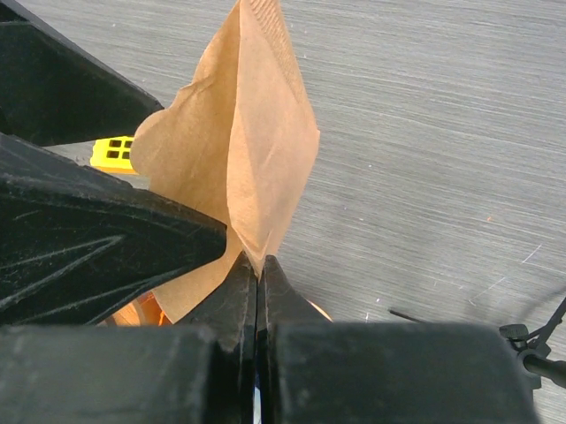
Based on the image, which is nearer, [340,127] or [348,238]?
[348,238]

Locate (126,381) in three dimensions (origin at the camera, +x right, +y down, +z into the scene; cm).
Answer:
(-1.3, 1.4, 3.1)

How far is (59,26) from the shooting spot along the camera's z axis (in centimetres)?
55.8

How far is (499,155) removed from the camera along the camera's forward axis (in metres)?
0.436

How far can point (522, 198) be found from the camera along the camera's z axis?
1.388ft

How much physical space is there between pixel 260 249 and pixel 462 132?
0.401m

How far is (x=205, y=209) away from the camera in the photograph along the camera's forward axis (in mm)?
132

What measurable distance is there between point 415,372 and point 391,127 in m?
0.457

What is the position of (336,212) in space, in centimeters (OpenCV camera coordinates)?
(6.2, 0.1, 44.7)

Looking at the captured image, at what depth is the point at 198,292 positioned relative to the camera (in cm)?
13.9

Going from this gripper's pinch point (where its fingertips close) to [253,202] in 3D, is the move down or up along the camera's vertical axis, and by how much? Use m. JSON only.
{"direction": "up", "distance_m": 0.023}

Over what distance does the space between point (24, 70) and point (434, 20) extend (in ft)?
1.583

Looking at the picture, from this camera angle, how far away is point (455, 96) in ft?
1.497

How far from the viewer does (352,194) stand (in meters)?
0.449

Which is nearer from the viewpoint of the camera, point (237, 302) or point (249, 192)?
point (237, 302)

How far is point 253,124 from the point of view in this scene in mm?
118

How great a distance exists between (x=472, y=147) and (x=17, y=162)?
1.510ft

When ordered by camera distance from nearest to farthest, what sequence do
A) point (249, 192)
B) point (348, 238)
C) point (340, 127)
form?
point (249, 192) < point (348, 238) < point (340, 127)

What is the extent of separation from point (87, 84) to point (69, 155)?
0.426m

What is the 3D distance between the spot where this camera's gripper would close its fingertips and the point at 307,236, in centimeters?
29.9

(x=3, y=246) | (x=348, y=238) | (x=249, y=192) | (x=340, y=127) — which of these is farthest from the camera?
(x=340, y=127)

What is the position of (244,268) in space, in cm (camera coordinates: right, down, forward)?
(-1.3, 1.8, 12.4)

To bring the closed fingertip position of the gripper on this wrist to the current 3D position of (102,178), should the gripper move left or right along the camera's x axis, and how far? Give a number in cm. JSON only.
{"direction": "left", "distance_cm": 3.3}

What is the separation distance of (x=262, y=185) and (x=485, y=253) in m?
0.372

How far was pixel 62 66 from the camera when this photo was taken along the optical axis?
0.137m

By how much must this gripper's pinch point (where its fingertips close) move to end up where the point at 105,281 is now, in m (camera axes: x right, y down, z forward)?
(-0.038, -0.001, -0.049)
